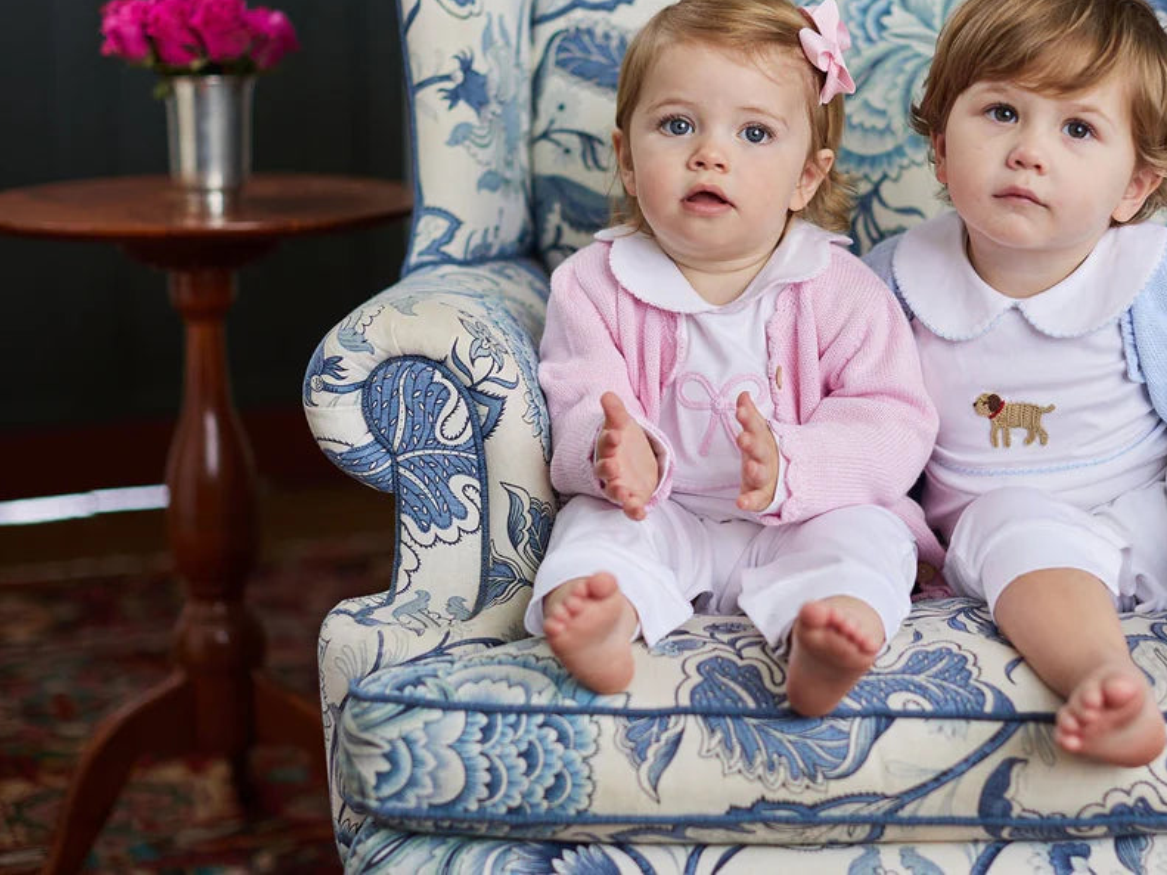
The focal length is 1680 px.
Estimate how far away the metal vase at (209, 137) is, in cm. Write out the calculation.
Edge pixels: (215, 74), (209, 217)
Actual size ≈ 17.8 cm
Size in the image = √((215 - 209)² + (217 - 74)²) = 143 px
Depth = focal length · actual size / size in the image = 1680 · 17.8 / 143 = 209.1 cm
